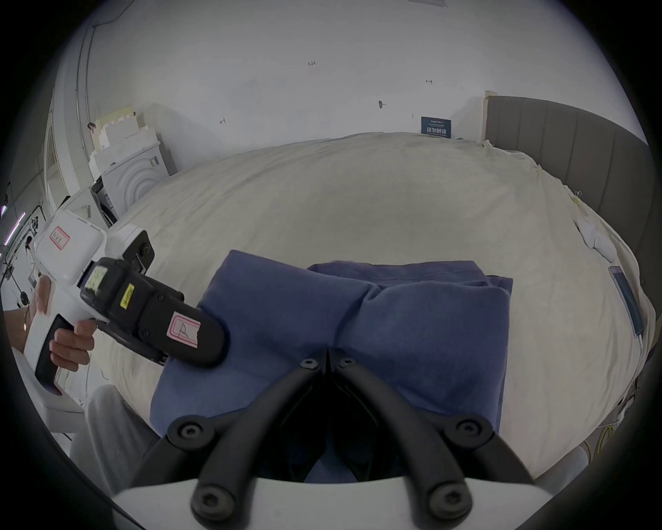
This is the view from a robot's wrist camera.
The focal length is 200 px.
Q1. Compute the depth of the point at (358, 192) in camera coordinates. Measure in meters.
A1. 0.295 m

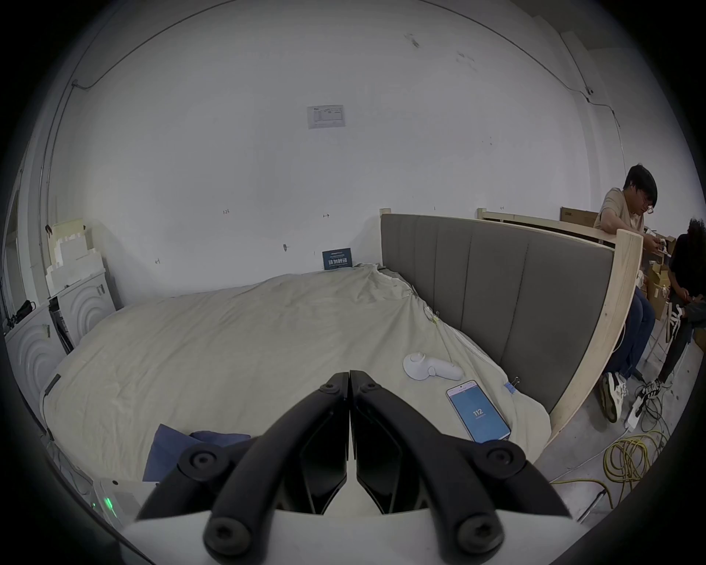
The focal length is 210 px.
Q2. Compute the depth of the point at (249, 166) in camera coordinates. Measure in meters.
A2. 1.016 m

